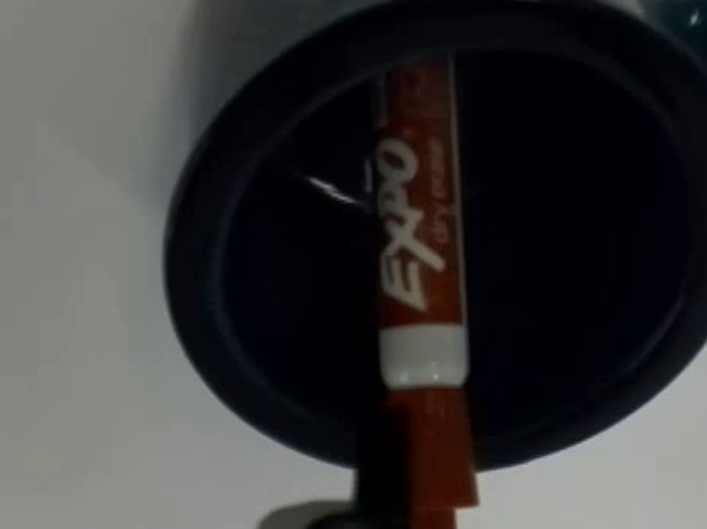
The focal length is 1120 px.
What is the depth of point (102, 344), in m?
0.311
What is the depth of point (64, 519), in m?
0.357
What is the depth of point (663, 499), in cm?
37.8
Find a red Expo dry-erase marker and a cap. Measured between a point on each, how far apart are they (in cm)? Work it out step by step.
Red Expo dry-erase marker: at (426, 236), depth ≈ 20.6 cm
Cap: at (441, 440), depth ≈ 20.2 cm
Gap in the image plane ≈ 3.7 cm
Depth gap = 20.6 - 20.2 = 0.4 cm
Total distance = √(gap in the image plane² + depth gap²) = √(3.7² + 0.4²) = 3.7 cm
